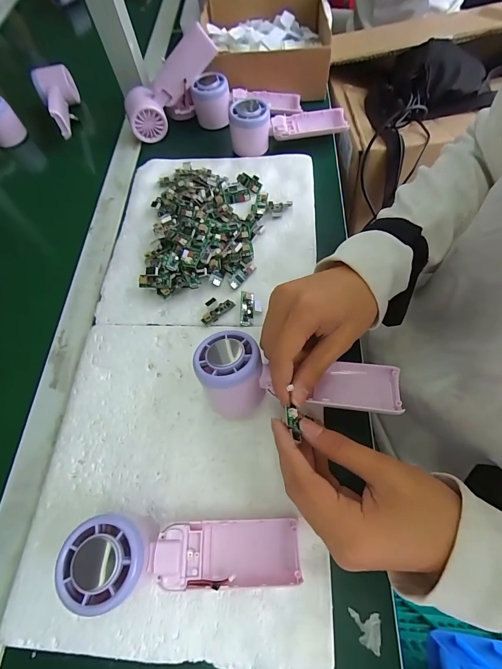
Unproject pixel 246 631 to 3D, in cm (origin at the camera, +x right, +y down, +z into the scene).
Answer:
(-0.3, 21.4, 23.4)

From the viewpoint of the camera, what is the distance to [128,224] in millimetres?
425

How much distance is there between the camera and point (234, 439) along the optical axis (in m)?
0.29

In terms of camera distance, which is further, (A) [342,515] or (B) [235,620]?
(B) [235,620]

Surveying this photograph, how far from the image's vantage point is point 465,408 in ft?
0.79

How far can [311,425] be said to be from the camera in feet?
0.79

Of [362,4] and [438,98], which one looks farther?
[362,4]

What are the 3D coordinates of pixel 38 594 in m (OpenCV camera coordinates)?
(-0.166, 0.203, 0.253)

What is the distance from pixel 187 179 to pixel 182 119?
0.15 metres

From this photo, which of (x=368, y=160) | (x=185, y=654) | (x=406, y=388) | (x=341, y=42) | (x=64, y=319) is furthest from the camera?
(x=341, y=42)

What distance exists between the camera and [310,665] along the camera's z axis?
0.739 ft

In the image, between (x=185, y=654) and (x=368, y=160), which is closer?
(x=185, y=654)

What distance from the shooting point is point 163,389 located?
1.051 feet

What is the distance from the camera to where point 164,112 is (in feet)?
1.56

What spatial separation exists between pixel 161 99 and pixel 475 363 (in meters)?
0.52

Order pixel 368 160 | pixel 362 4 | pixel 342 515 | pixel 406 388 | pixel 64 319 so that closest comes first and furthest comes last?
pixel 342 515, pixel 406 388, pixel 64 319, pixel 368 160, pixel 362 4

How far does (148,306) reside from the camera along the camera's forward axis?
36.4cm

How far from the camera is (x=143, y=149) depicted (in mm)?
513

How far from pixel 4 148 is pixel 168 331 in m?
0.48

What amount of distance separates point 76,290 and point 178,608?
1.135 feet

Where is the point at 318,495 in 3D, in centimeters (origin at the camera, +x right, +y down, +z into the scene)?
(4.3, 10.2, 20.6)

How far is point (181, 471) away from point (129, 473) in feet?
0.16

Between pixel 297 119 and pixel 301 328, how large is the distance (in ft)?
1.28
